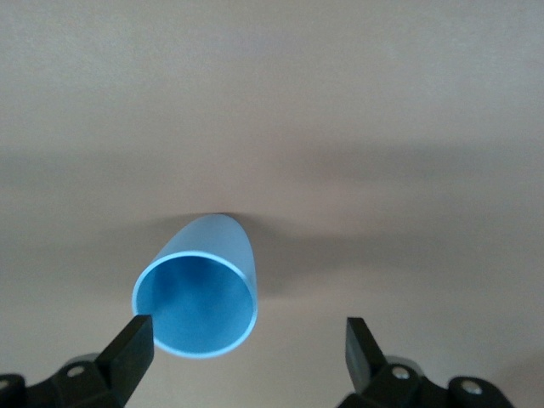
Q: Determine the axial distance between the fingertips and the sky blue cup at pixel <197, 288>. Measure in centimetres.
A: About 11.4 cm
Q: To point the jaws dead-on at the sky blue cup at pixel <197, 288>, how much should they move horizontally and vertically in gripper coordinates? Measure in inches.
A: Left: 2.1 in / down: 1.0 in
